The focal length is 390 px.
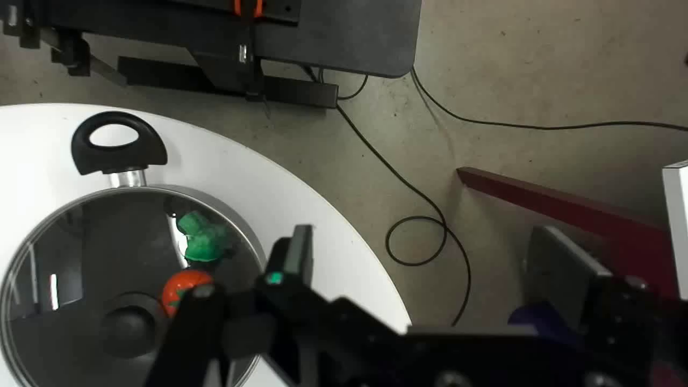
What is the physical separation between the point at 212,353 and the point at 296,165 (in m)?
1.205

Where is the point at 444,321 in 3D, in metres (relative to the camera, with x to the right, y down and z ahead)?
(0.360, 0.453, 1.397)

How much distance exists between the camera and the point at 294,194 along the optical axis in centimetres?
50.7

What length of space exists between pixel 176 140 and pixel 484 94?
3.737 feet

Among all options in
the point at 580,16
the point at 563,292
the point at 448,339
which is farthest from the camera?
the point at 580,16

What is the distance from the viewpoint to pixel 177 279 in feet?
1.509

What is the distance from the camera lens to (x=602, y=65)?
140.8 centimetres

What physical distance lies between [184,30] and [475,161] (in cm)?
111.1

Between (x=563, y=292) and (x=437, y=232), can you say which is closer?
(x=563, y=292)

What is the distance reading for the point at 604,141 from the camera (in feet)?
4.727

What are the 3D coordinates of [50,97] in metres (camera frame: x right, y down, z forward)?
(-0.863, -0.285, 1.163)

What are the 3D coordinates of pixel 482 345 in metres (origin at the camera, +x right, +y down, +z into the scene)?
(0.033, 0.036, 0.093)

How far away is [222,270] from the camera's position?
485 mm

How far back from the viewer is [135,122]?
373mm

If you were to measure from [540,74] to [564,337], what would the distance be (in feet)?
2.851

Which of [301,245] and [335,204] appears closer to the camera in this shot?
[301,245]

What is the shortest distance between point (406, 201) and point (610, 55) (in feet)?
2.969

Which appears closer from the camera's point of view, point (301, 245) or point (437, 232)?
point (301, 245)

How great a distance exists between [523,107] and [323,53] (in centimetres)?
110.8

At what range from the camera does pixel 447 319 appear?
139.7 centimetres

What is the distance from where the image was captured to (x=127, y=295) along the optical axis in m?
0.352

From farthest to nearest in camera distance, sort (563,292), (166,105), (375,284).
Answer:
1. (166,105)
2. (375,284)
3. (563,292)

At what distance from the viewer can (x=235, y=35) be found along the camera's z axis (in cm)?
47.2
